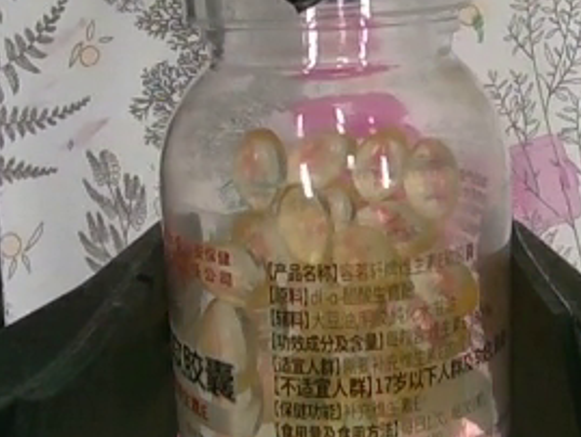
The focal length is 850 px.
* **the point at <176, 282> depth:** 12.0 cm
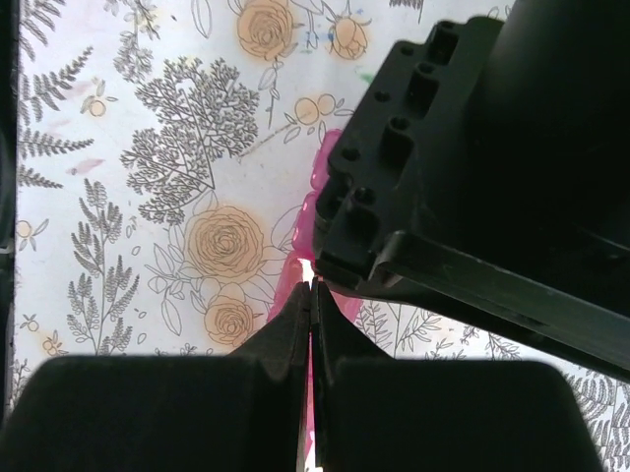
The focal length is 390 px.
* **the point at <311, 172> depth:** 19.1 cm
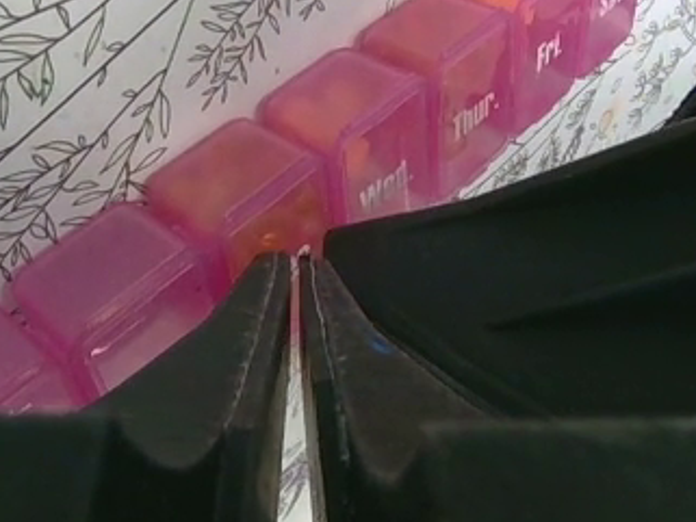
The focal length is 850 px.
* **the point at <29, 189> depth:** 13.2 cm
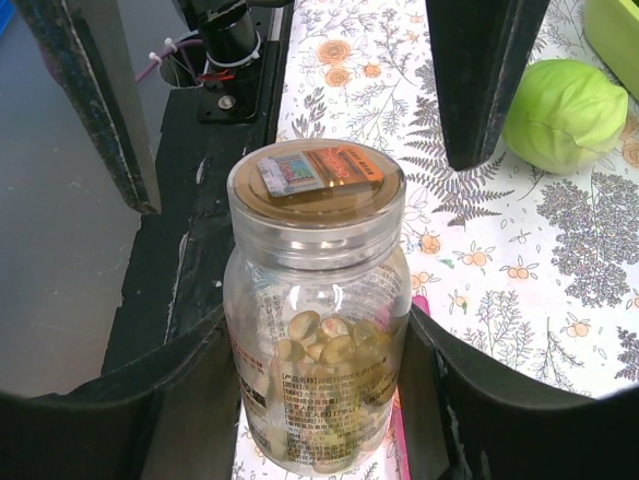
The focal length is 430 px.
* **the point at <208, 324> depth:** 11.5 cm
